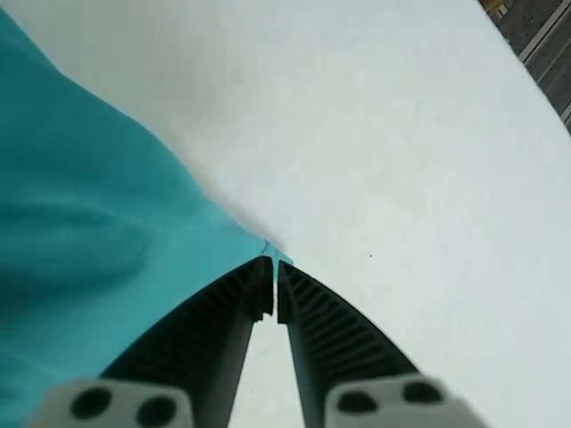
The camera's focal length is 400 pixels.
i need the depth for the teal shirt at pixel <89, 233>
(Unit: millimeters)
178 millimeters.
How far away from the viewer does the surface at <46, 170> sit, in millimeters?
170 millimeters.
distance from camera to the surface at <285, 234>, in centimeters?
21.4 centimeters.
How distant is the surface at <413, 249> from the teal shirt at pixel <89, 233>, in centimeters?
17.2 centimeters.
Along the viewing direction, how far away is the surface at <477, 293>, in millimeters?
253 millimeters.
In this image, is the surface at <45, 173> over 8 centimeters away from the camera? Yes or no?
Yes.
